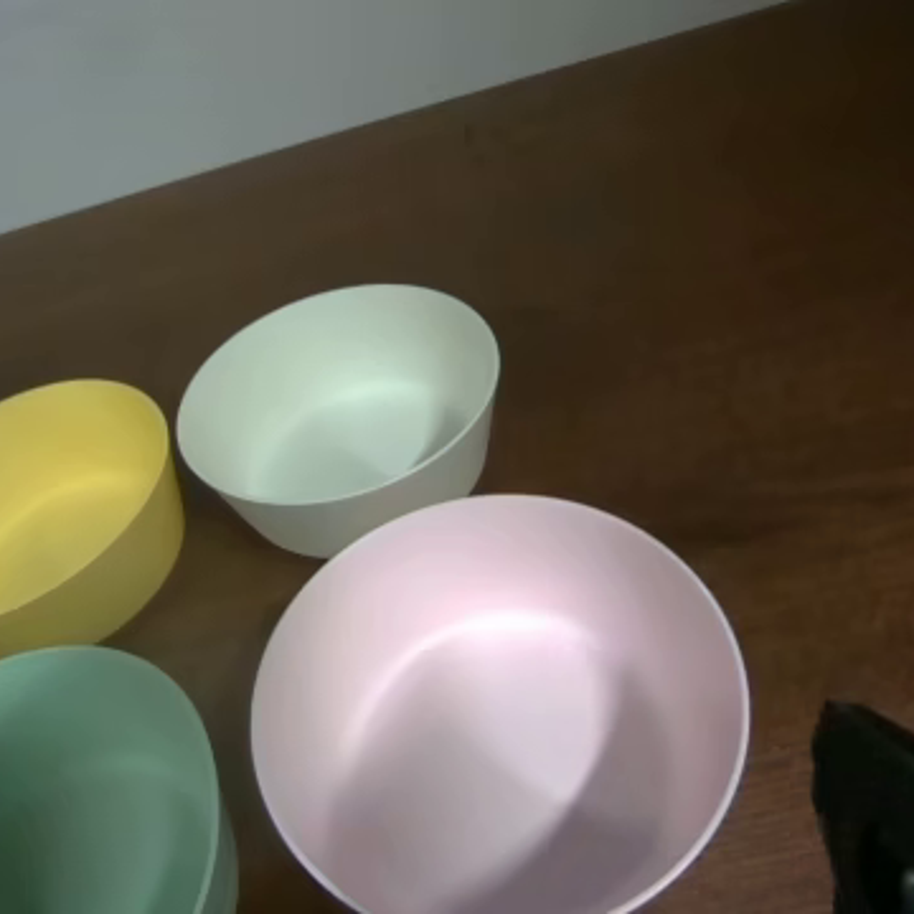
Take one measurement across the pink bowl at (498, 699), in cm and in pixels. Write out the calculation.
Real span: about 12.1 cm
Edges: (250, 704), (750, 704)
Apparent span = 750 - 250 = 500 px
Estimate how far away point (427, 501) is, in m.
0.270
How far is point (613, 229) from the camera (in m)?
0.416
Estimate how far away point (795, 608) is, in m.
0.247
